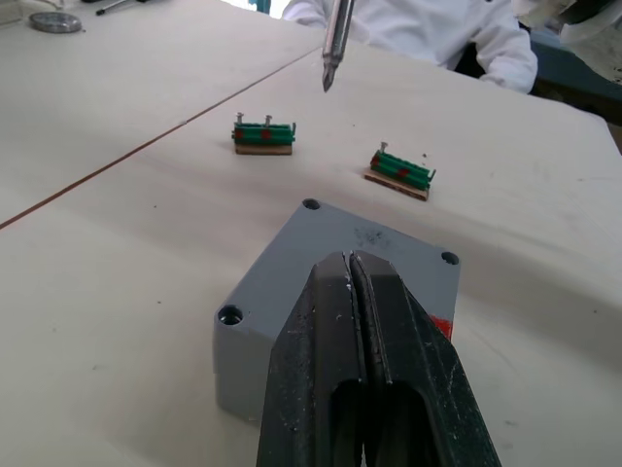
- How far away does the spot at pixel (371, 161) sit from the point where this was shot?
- approximately 295mm
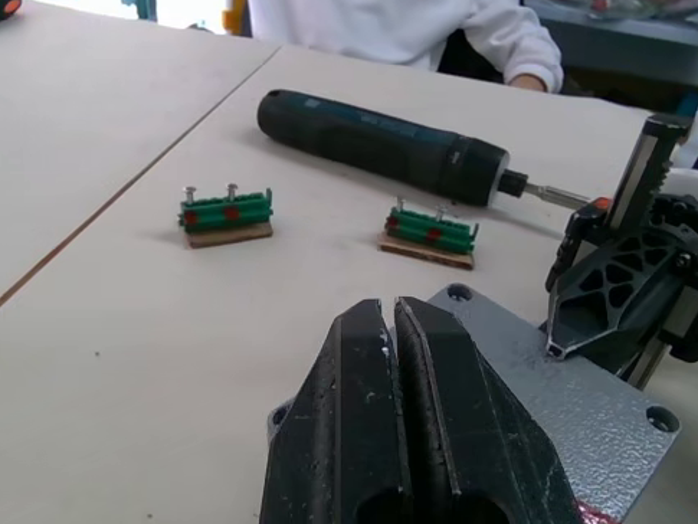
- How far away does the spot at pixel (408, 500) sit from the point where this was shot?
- approximately 60mm
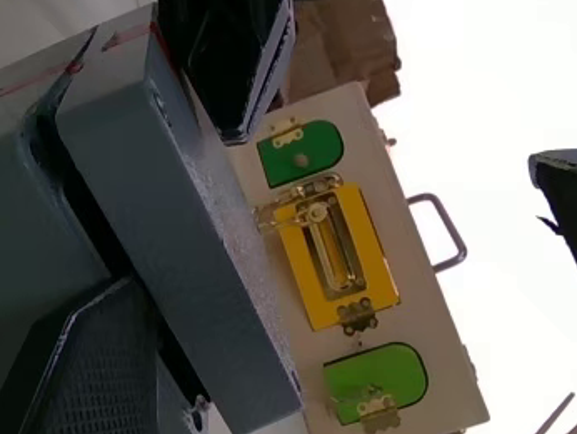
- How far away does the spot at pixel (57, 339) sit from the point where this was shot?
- approximately 74mm
